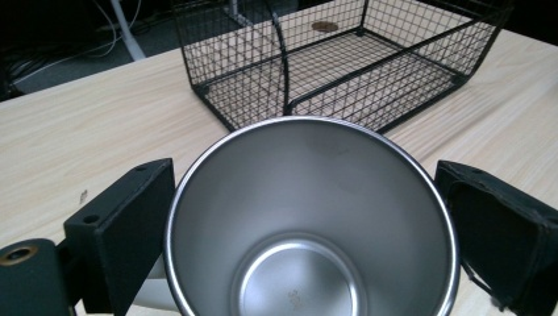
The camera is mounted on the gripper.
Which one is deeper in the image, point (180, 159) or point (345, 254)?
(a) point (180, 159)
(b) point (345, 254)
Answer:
(a) point (180, 159)
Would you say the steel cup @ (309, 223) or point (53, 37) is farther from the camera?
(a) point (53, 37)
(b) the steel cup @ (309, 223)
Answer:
(a) point (53, 37)
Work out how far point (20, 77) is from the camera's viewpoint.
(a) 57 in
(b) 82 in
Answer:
(a) 57 in
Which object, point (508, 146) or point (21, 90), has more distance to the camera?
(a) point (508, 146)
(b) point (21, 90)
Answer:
(b) point (21, 90)
